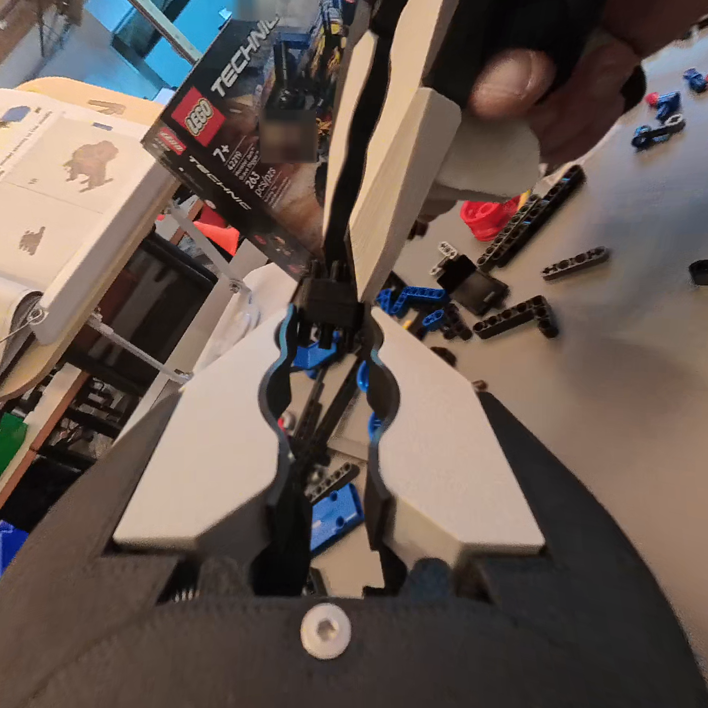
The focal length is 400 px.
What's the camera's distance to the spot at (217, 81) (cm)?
29.2 centimeters.
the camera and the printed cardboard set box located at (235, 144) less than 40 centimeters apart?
Yes.
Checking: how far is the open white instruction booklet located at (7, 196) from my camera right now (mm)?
353 millimeters.
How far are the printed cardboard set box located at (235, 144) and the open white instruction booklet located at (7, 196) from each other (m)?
0.236 meters.
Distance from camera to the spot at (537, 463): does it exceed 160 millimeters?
No.
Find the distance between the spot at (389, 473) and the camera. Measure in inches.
2.9 inches.
